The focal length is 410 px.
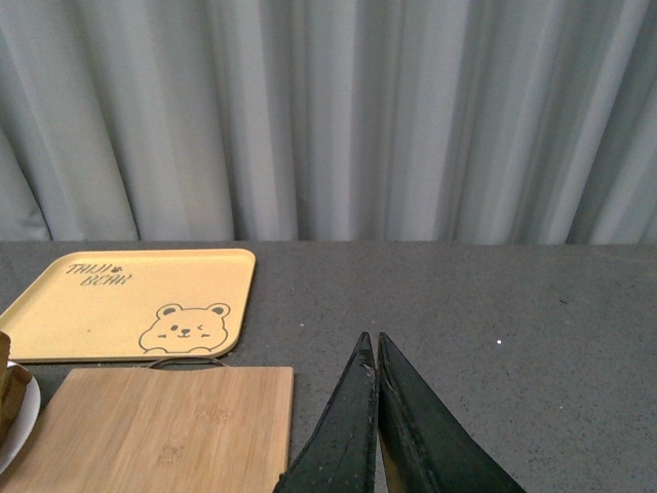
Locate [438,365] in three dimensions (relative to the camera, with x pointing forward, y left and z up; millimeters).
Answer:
(461, -124, -129)

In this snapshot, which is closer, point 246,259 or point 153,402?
point 153,402

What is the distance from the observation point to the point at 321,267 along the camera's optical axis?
0.639 meters

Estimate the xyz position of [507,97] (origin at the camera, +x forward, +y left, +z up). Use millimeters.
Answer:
(596, -262, 226)

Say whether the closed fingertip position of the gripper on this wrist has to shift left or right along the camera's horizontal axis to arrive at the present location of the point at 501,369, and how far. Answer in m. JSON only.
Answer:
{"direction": "right", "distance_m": 0.185}

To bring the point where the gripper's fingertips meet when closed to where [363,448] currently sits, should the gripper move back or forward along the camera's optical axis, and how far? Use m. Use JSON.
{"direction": "back", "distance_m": 0.037}

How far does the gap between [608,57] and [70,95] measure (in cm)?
73.4

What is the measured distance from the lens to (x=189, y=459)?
346mm

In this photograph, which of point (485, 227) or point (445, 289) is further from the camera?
point (485, 227)

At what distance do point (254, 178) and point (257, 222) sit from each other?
82 millimetres

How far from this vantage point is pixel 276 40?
0.556 meters

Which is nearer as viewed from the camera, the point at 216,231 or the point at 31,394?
the point at 31,394

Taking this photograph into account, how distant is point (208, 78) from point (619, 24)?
1.805 feet

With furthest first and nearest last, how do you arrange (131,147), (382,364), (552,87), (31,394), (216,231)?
(216,231) → (131,147) → (552,87) → (31,394) → (382,364)

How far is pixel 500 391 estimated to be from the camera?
1.408 ft

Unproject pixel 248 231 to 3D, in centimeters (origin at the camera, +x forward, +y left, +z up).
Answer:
(72.2, 14.1, 3.5)

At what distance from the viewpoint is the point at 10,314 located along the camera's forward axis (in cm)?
52.7

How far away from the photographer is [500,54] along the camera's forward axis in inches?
22.78

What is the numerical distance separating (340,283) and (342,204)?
152 mm

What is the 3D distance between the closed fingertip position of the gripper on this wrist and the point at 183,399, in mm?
362

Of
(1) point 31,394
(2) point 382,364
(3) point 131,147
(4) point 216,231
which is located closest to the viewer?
(2) point 382,364

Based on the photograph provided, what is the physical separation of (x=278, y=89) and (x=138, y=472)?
498 mm

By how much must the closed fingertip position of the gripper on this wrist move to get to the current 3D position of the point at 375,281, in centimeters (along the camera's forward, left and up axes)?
(50.4, -6.0, -2.3)

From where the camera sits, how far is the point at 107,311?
54.3cm

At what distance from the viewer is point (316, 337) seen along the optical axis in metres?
0.501

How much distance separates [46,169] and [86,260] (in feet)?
0.502

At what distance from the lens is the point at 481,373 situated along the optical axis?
1.480 feet
